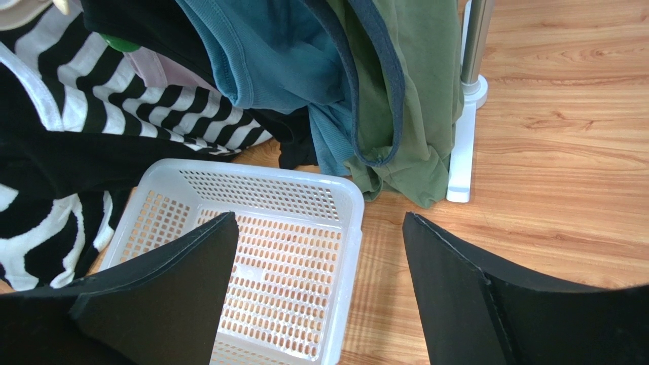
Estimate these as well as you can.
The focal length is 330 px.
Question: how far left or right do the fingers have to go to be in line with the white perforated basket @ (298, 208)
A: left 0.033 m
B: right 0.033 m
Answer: A

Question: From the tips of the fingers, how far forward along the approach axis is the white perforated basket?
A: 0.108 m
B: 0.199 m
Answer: B

